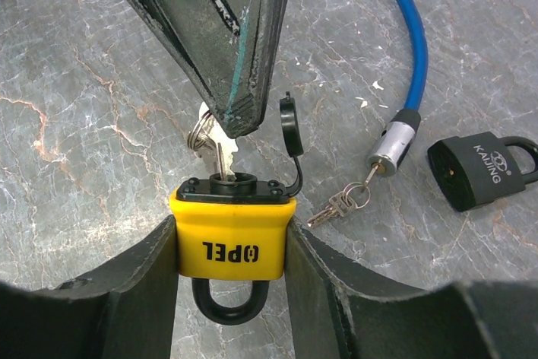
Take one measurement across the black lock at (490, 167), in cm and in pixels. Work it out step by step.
Real size ≈ 5.2 cm
Endpoints: (478, 134), (501, 197)
Apparent size = sqrt((501 - 478)^2 + (197 - 134)^2) = 67 px
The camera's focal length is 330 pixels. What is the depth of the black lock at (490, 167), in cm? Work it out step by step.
Depth = focal length * real size / apparent size = 330 * 5.2 / 67 = 25.6 cm
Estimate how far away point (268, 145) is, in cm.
27.9
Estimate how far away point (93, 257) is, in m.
0.245
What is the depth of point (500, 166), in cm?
24.5
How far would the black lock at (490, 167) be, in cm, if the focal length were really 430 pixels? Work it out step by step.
Depth = focal length * real size / apparent size = 430 * 5.2 / 67 = 33.4 cm
